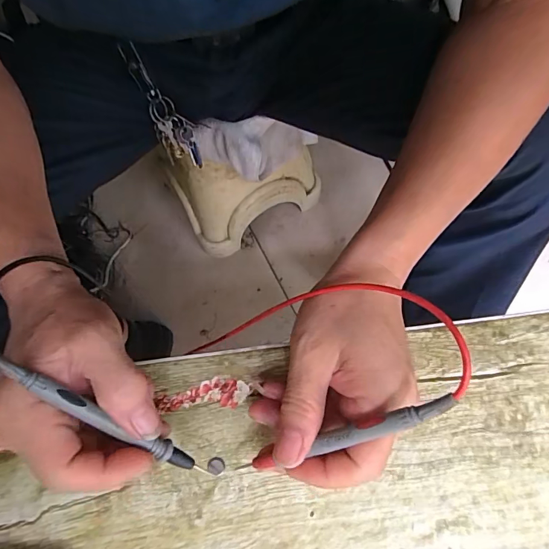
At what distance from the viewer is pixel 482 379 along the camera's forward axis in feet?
0.957

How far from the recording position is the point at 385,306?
0.236 meters

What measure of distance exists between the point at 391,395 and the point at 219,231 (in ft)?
2.040

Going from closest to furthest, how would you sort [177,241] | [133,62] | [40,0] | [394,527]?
[394,527]
[40,0]
[133,62]
[177,241]

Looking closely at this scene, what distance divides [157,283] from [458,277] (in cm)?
58.2

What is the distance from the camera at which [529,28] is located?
0.860ft

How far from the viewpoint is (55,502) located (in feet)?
0.885

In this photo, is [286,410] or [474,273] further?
[474,273]

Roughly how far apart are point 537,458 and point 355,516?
129mm

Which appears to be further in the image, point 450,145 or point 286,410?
point 450,145

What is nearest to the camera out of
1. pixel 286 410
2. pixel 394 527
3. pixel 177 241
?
pixel 286 410

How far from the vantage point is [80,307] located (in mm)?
240

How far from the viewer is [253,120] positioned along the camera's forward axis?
1.921 feet

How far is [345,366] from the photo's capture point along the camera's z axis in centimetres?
22.5

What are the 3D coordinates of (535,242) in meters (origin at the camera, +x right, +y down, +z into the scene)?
(0.270, -0.033, 0.418)

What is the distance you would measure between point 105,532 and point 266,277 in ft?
1.975

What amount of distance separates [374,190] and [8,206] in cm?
76.3

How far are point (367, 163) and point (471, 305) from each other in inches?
19.50

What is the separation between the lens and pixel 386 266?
0.251 metres

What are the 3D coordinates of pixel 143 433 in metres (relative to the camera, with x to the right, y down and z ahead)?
(-0.073, 0.089, 0.225)

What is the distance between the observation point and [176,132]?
517 millimetres

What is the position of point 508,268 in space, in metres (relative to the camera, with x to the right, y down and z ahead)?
(0.266, -0.007, 0.459)

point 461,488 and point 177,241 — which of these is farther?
point 177,241
